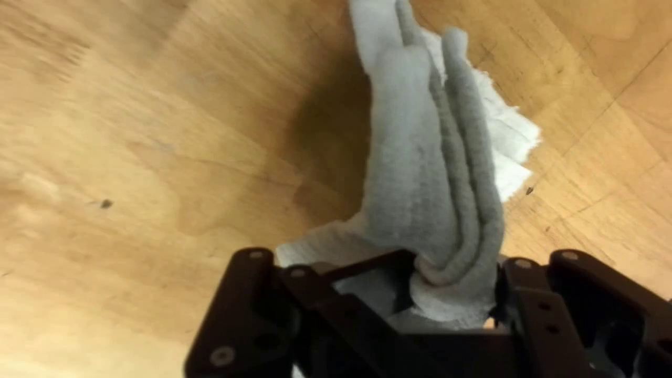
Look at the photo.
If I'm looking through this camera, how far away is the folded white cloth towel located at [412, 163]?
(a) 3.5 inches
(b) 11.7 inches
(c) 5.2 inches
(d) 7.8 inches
(c)
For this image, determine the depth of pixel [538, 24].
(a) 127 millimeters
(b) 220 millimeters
(b)
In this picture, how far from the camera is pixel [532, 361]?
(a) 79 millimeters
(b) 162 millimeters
(a)
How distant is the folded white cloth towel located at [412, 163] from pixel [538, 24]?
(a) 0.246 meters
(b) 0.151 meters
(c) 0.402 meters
(b)
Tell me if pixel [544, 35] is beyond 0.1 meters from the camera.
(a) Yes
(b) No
(a)
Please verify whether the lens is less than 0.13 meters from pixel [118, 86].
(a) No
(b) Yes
(a)
